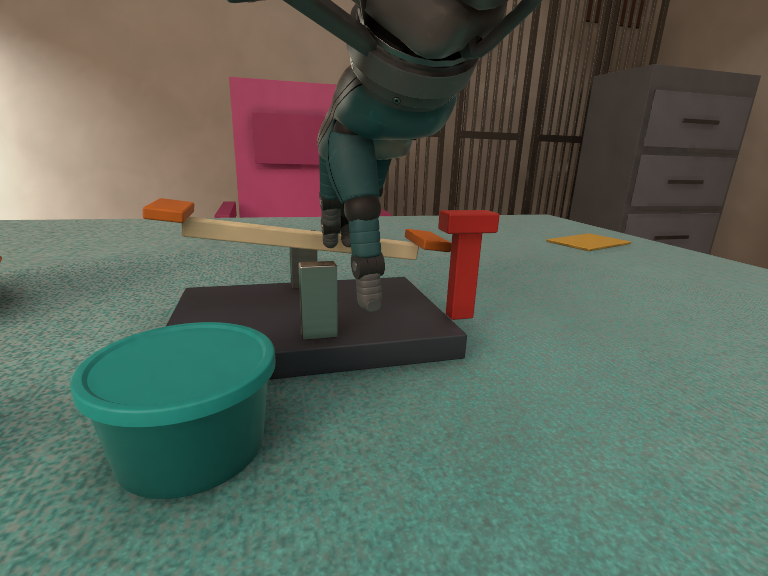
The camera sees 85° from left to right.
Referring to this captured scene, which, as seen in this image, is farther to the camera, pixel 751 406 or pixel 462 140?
pixel 462 140

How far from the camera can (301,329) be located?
0.351 m

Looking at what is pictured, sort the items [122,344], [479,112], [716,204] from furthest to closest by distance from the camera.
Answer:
[479,112] > [716,204] > [122,344]

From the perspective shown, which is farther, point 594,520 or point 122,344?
point 122,344

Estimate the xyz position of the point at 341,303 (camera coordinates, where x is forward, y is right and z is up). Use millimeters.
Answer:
(438, -44, -16)

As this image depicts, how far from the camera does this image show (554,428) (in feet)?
0.954

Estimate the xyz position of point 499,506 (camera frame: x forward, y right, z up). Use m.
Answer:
(0.225, 0.062, -0.117)

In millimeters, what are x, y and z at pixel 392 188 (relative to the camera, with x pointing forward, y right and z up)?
(3069, 62, 728)

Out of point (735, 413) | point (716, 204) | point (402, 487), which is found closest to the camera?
point (402, 487)

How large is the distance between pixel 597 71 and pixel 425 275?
2.626 meters

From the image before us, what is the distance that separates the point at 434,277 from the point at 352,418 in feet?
1.183

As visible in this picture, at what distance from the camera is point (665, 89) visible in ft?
6.733

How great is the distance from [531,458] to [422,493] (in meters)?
0.077

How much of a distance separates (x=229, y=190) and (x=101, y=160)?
0.737 metres

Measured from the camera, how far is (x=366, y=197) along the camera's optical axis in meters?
0.248

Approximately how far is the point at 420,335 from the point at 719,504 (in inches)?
8.67

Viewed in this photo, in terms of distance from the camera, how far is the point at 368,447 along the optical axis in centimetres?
26.6

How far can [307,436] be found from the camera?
27.4cm

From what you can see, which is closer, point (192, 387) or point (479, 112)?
point (192, 387)

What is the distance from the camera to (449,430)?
285mm

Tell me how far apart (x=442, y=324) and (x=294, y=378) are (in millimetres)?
144

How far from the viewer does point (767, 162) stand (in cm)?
250.0

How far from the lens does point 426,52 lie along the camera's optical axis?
6.83 inches
